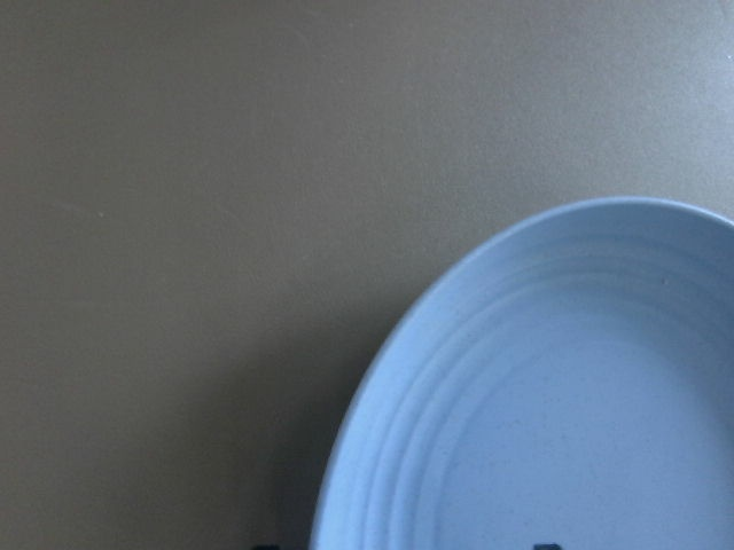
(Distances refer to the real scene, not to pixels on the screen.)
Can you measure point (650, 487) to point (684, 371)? 4.5 centimeters
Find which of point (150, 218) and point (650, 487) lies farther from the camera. Point (650, 487)
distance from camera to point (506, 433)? 17.7 centimeters
